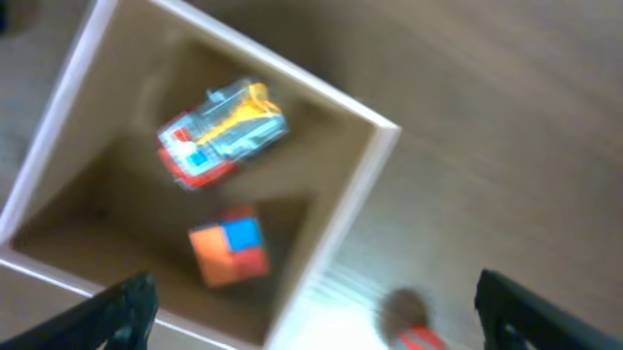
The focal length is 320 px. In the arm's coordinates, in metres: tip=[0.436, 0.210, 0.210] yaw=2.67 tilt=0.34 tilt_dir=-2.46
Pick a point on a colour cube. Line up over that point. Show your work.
Colour cube: at (226, 242)
Spot straight below the gripper: (277, 183)
Offset right in the picture ≈ -0.044 m
Offset up in the picture ≈ -0.041 m
Picture right, in the arm's axes = (cos(yaw), sin(yaw)) = (cos(2.67), sin(2.67)) = (-0.891, 0.454)
Picture up, in the arm's axes = (-sin(yaw), cos(yaw)) = (-0.454, -0.891)
Move = offset right × picture right + offset up × picture up = -0.044 × (-0.891, 0.454) + (-0.041) × (-0.454, -0.891) = (0.058, 0.017) m
New position = tip + move = (0.436, 0.210) + (0.058, 0.017) = (0.494, 0.227) m
Length of the move = √(0.058² + 0.017²) = 0.060 m
Lined up to begin with (within 0.02 m)? 0.060 ≥ 0.02, so no
